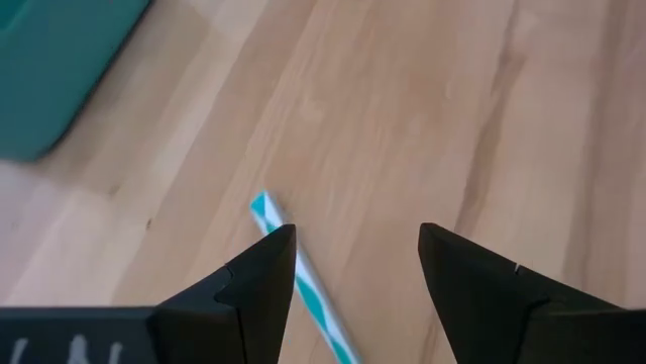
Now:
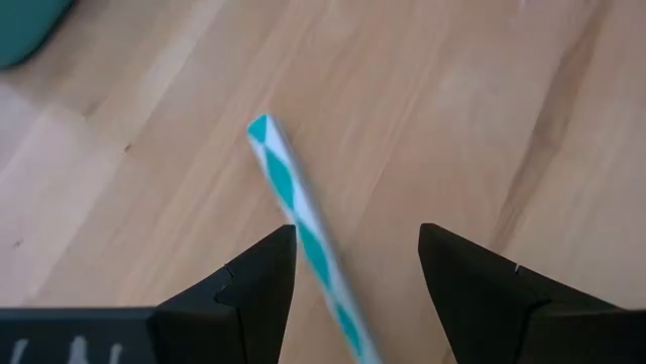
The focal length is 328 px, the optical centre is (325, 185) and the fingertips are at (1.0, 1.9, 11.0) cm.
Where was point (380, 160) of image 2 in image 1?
[355, 222]
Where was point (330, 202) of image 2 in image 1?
[320, 258]
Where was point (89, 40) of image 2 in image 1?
[106, 130]
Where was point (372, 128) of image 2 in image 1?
[348, 197]
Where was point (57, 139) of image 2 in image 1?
[85, 217]
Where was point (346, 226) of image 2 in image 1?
[334, 277]
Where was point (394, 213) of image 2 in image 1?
[370, 264]
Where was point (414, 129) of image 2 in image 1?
[379, 196]
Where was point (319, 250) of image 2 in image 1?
[315, 298]
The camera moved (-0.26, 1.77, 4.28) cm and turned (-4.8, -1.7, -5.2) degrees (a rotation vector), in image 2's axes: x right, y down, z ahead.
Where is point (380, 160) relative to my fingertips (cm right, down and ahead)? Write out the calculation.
Same point in image 1: (355, 222)
Lens distortion: small
Corrected for the turn = (355, 222) rotated by (4.8, 1.7, 5.2) degrees = (362, 197)
Disparity in y = 197 − 160 = 37 px
Pixels from centre = 197 − 185 = 12 px
Depth = (focal length × move down − pixels from centre × move ahead) / disparity = (328 × 1.77 − 12 × 4.28) / 37 = (580.56 − 51.36) / 37 = 529.2 / 37 = 14.3 cm
Right of the camera = (x − centre x) × depth / focal length = (380 − 325) × 14.3 / 328 = 2.4 cm
Down from the camera = (y − centre y) × depth / focal length = (160 − 185) × 14.3 / 328 = -1.1 cm
Offset = (right, down, depth) − fingertips = (2.4, -1.1, 14.3) − (1.0, 1.9, 11.0) = (1.4, -3.0, 3.3) cm
Between the fingers? no
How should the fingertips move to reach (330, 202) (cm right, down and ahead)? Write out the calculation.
Same point in image 1: (320, 258)
Lens distortion: small
Corrected for the turn = (320, 258) rotated by (4.8, 1.7, 5.2) degrees = (324, 229)
Disparity in y = 229 − 202 = 27 px
Pixels from centre = 229 − 185 = 44 px
Depth = (focal length × move down − pixels from centre × move ahead) / disparity = (328 × 1.77 − 44 × 4.28) / 27 = (580.56 − 188.32) / 27 = 392.24 / 27 = 14.5 cm
Right of the camera = (x − centre x) × depth / focal length = (330 − 325) × 14.5 / 328 = 0.2 cm
Down from the camera = (y − centre y) × depth / focal length = (202 − 185) × 14.5 / 328 = 0.8 cm
Offset = (right, down, depth) − fingertips = (0.2, 0.8, 14.5) − (1.0, 1.9, 11.0) = (-0.8, -1.1, 3.5) cm
Between the fingers? no
